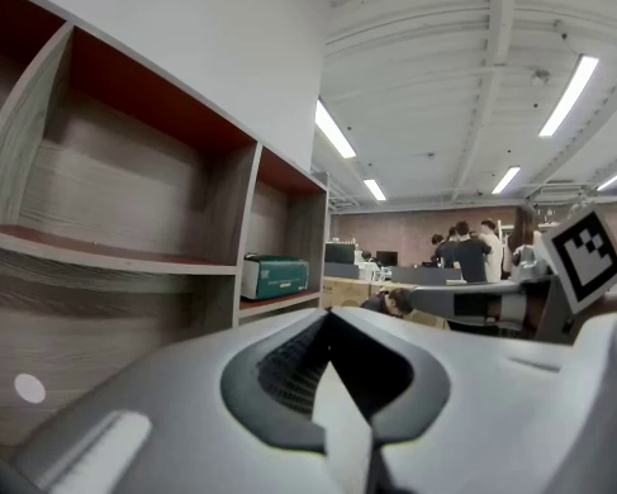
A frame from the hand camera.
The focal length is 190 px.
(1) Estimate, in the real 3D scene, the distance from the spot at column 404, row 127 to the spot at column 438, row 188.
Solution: 2.31 meters
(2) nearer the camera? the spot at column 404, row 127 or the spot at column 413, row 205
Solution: the spot at column 404, row 127
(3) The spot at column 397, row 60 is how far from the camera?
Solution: 1.17 meters
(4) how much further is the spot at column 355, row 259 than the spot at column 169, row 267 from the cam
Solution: 2.51 meters
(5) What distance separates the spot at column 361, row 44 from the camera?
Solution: 1.09 meters
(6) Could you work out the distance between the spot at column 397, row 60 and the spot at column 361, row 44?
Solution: 0.38 meters
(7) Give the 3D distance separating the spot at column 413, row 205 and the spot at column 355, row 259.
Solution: 2.75 meters
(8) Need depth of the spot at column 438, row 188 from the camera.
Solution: 3.66 meters
